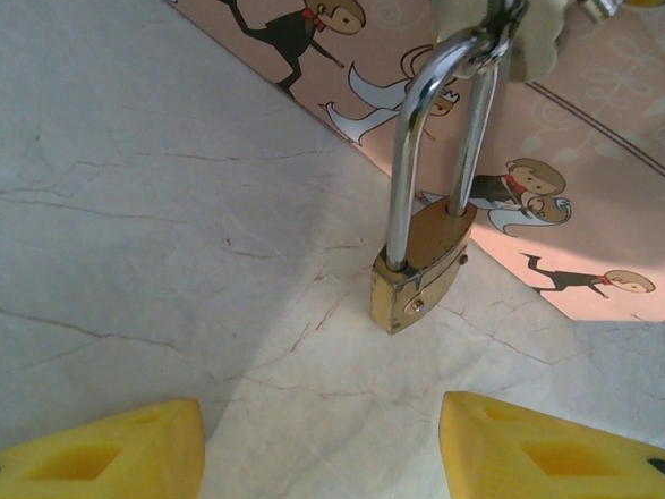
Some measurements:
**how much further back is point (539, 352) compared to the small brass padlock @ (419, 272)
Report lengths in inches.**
Approximately 2.1 inches

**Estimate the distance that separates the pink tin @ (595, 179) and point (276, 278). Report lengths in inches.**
Approximately 2.9 inches

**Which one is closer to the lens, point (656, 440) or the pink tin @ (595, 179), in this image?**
The pink tin @ (595, 179)

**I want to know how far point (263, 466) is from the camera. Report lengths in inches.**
Approximately 3.9 inches

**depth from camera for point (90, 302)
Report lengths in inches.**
Approximately 3.4 inches

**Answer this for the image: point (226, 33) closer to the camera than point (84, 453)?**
No

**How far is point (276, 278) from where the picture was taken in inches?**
Approximately 4.2 inches

